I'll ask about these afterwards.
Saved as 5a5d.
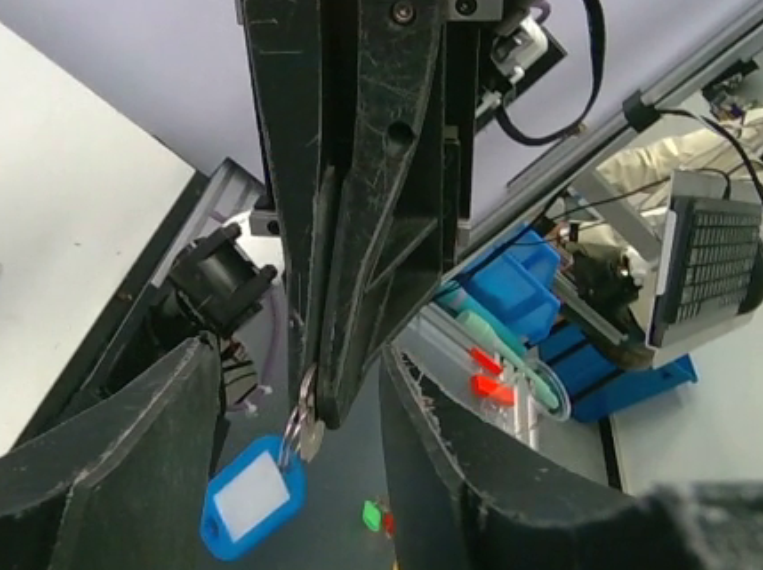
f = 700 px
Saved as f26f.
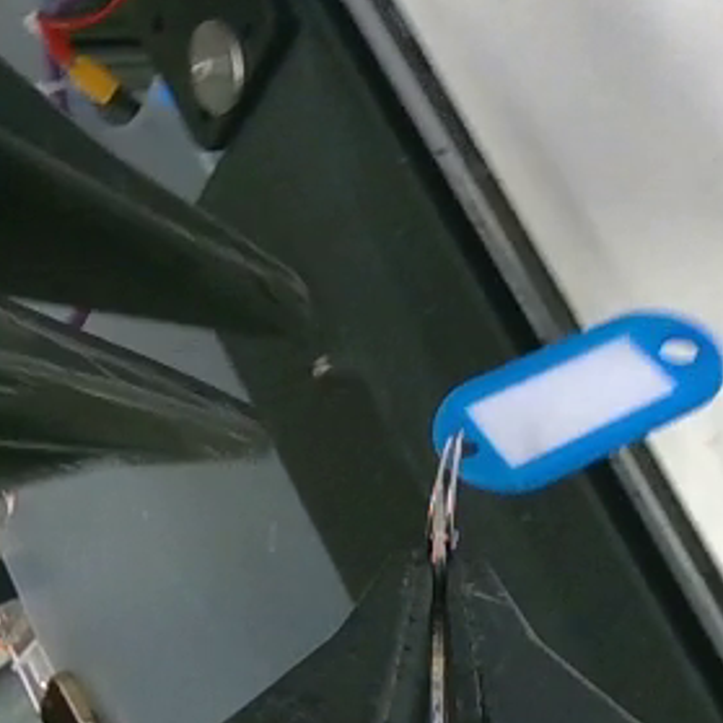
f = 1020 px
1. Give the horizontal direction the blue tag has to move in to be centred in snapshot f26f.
left
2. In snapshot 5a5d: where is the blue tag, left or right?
left
